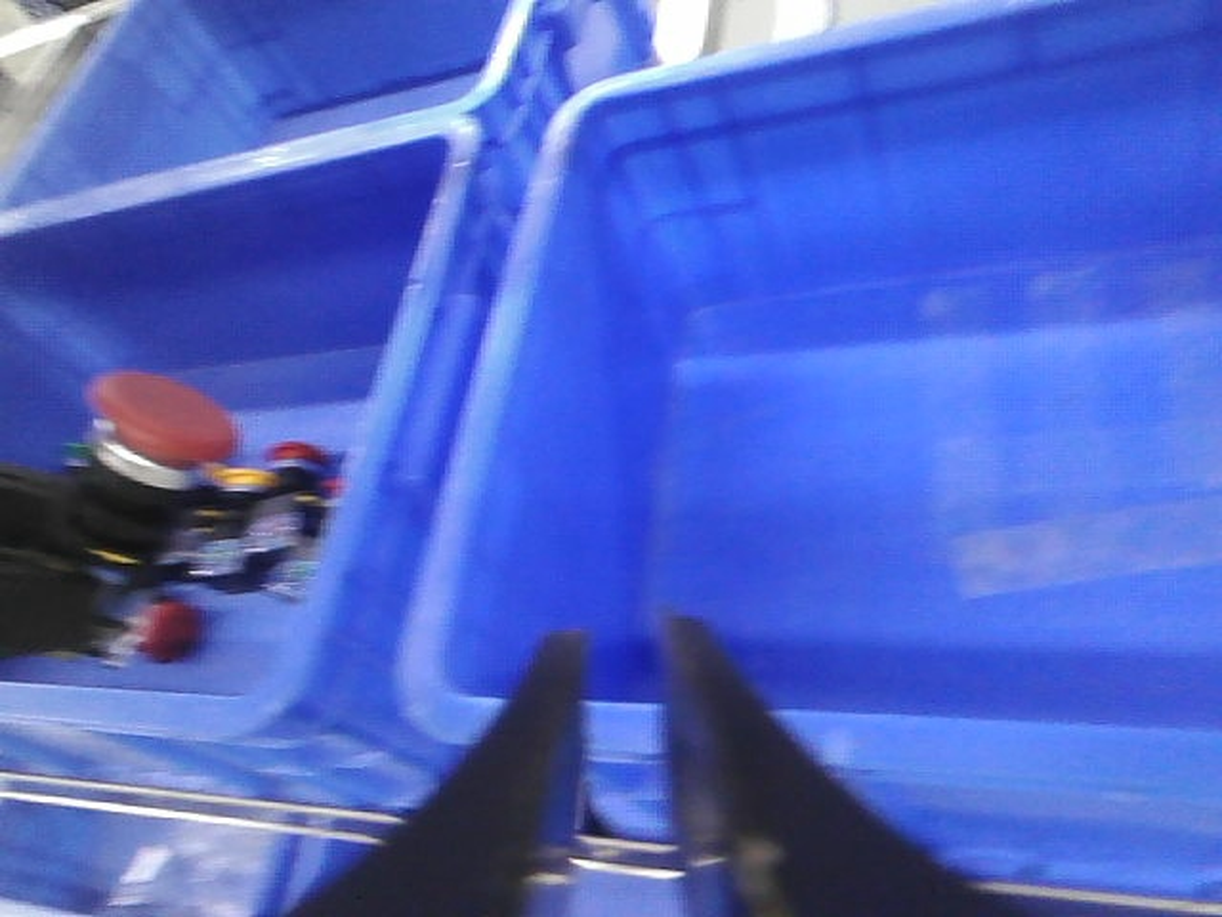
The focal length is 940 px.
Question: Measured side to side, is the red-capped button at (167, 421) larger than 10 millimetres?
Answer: yes

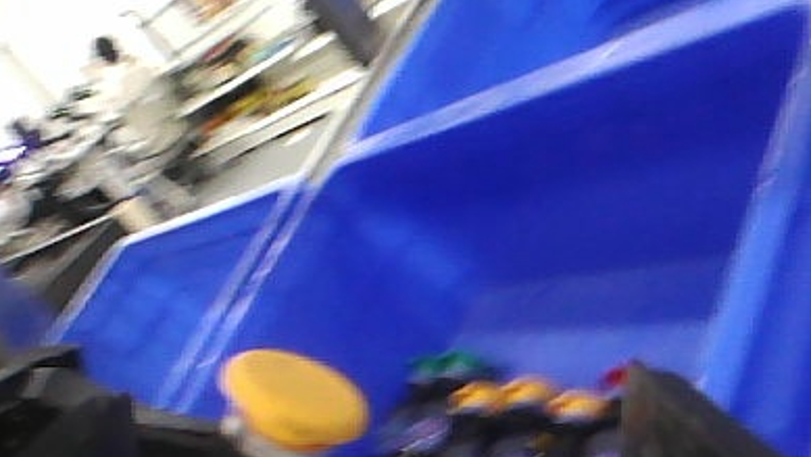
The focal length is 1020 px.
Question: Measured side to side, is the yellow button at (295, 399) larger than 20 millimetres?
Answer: yes

